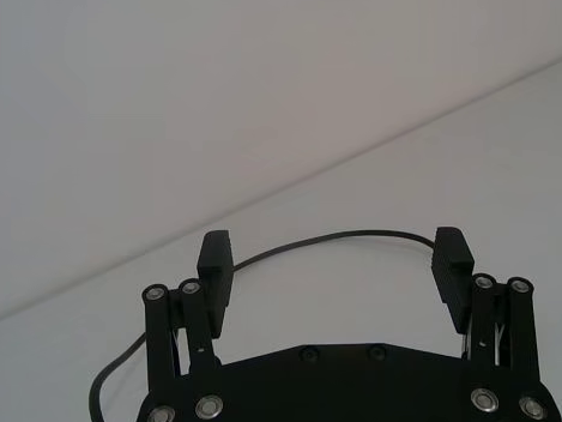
<question>Give me the depth of point (54,342).</question>
<answer>about 379 millimetres</answer>
<question>Point (149,266) to point (508,25), how far?</question>
<answer>about 518 millimetres</answer>
<question>How far does point (430,385) lie from the point of view of this shot?</question>
<answer>about 103 millimetres</answer>
<question>What's the straight distance from point (385,119) over to point (430,385)?</question>
<answer>about 473 millimetres</answer>
<question>Order point (50,339) and point (385,119) by distance to the camera: which is closest?</question>
<answer>point (50,339)</answer>
